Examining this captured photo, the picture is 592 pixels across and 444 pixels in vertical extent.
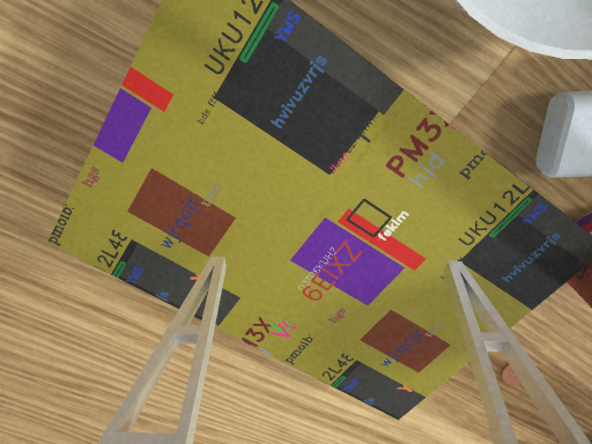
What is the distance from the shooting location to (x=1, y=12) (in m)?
0.187

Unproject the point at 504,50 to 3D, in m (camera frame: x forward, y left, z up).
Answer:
(0.192, -0.096, 0.079)

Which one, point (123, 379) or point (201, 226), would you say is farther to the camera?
point (123, 379)

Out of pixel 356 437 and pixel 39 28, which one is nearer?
pixel 39 28

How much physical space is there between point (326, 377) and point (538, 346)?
147mm

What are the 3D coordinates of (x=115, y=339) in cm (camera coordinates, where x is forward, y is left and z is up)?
(27.6, 12.0, -7.8)

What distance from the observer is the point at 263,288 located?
0.211 meters

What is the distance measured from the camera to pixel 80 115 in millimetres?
208

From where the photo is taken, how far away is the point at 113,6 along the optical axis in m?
0.185

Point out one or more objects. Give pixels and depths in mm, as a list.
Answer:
- book (308, 201): 189 mm

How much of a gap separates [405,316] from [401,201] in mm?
67

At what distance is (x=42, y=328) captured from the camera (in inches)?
10.74

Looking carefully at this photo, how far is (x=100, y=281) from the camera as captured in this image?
0.835 ft

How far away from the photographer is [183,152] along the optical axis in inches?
7.02

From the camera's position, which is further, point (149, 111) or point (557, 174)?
point (557, 174)

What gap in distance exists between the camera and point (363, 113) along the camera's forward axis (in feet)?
0.558

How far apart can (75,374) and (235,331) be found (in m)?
0.147

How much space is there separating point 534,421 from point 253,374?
21.2 cm
